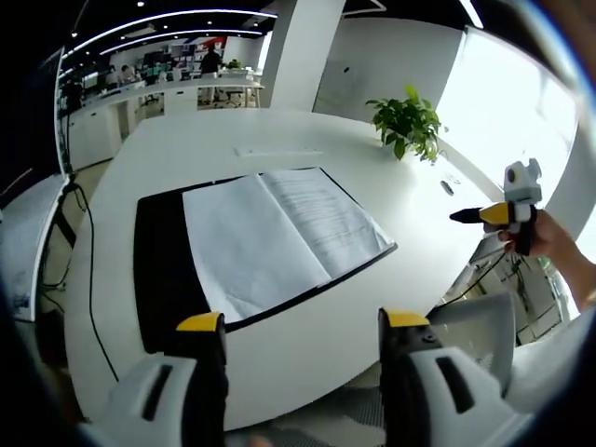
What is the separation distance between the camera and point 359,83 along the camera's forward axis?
2448 mm

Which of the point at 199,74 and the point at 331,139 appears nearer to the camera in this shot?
the point at 331,139

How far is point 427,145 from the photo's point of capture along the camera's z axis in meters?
0.731

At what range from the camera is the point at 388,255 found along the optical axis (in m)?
0.369

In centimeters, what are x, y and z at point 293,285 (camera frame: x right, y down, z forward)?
(-1.0, 9.0, 27.7)

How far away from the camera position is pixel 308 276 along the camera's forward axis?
0.293 m

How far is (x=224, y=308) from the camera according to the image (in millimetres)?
232

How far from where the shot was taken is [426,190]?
2.228 ft

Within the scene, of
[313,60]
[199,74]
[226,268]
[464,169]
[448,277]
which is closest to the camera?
[226,268]

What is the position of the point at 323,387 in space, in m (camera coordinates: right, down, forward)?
(0.029, 0.206, 0.182)

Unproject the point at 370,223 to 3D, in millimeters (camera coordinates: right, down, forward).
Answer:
(151, -2, 410)

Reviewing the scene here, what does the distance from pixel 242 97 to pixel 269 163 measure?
161.32 inches

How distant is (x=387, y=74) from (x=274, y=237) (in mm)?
3073

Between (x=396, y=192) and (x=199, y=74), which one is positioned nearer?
(x=396, y=192)

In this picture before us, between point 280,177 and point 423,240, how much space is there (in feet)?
1.288

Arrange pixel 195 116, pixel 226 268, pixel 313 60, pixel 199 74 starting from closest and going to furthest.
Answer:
pixel 226 268 < pixel 195 116 < pixel 313 60 < pixel 199 74

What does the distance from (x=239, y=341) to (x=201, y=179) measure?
363 mm

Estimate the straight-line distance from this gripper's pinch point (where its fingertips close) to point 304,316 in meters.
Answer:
0.153

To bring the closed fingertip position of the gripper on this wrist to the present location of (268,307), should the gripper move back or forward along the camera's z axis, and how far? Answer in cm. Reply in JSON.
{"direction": "forward", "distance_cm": 13.2}

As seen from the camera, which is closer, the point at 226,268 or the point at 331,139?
the point at 226,268

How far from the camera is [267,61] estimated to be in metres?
2.213

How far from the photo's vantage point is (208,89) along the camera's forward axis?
127.95 inches

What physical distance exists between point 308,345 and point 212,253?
0.645 ft

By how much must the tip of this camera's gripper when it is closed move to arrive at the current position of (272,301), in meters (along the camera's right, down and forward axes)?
(-0.043, 0.048, 0.139)

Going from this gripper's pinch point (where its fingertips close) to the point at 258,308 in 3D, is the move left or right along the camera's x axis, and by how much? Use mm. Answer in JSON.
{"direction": "left", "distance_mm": 61}

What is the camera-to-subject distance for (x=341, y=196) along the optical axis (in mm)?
467

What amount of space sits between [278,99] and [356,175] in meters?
2.599
